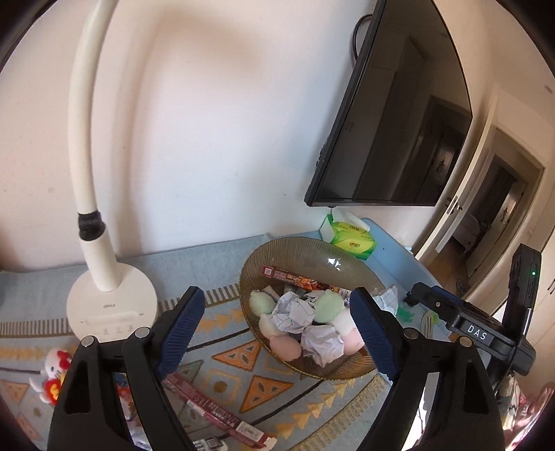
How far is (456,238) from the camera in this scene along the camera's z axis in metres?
3.24

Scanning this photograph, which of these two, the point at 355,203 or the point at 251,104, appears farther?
the point at 355,203

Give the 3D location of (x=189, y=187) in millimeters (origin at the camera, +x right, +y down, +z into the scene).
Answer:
(-136, -71, 317)

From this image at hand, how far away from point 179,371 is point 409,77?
1.950ft

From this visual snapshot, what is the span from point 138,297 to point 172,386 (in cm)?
13.9

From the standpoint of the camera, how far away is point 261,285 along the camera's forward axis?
345 millimetres

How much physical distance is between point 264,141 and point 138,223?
0.25 m

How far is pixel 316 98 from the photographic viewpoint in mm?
325

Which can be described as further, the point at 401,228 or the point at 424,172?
the point at 401,228

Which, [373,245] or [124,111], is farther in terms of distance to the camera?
[373,245]

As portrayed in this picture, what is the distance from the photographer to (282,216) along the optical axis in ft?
1.58

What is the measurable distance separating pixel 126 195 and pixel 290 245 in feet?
0.97

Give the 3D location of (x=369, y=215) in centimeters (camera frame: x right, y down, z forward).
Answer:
(33.7, -5.8, 70.6)

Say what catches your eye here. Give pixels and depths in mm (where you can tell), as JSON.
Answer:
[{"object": "white desk lamp", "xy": [111, 305], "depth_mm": 227}, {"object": "plain white wall", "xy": [208, 139], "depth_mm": 283}, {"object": "ribbed amber glass bowl", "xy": [347, 257]}]

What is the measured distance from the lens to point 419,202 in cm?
66.9

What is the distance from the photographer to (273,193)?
42.6 cm

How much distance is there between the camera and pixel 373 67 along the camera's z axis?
0.21 meters

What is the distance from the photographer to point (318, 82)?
0.995 ft
